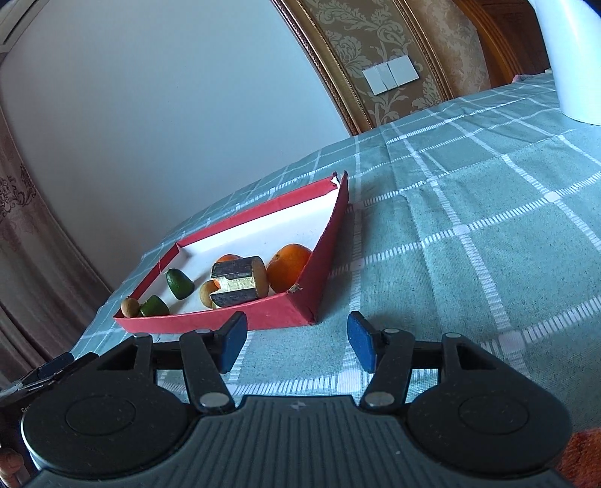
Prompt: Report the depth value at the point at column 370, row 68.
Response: Depth: 71.0 cm.

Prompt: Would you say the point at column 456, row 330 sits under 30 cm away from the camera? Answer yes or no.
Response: Yes

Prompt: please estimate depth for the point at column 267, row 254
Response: Maybe 31.7 cm.

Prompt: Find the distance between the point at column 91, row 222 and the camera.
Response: Close to 97.1 cm.

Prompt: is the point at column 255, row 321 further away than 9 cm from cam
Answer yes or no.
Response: Yes

